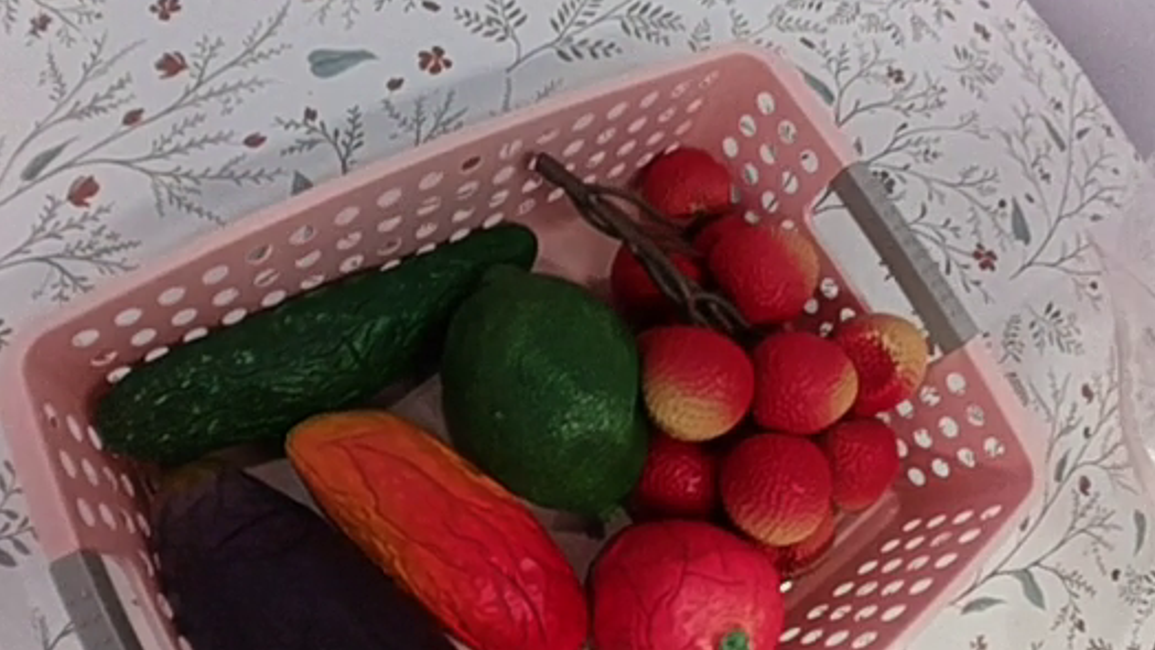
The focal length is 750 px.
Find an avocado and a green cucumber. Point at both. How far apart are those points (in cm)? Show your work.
Avocado: pixel (538, 377), depth ≈ 22.4 cm
Green cucumber: pixel (314, 355), depth ≈ 22.9 cm
Gap in the image plane ≈ 7.3 cm
Depth gap = 22.9 - 22.4 = 0.5 cm
Straight-line distance = √(gap in the image plane² + depth gap²) = √(7.3² + 0.5²) = 7.3 cm
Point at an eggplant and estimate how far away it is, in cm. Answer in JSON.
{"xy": [270, 591], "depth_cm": 18.5}
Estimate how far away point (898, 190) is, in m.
0.384
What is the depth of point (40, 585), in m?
0.213
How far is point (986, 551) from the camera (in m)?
0.221
